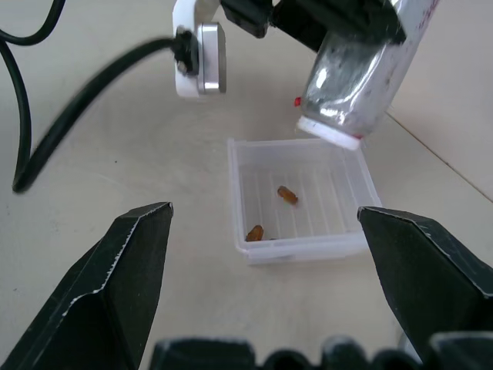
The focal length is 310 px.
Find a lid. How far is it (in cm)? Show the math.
Pixel: (316, 127)
Endpoints: (299, 120), (358, 146)
Apparent size = sqrt((358 - 299)**2 + (146 - 120)**2) = 64 px
Real size ~ 3.8 cm
Distance from the camera = focal length * real size / apparent size = 310 * 3.8 / 64 = 18.4 cm
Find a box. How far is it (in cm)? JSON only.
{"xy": [327, 176], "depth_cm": 28.3}
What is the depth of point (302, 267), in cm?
23.4
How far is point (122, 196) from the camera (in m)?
0.263
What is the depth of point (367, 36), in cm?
15.1
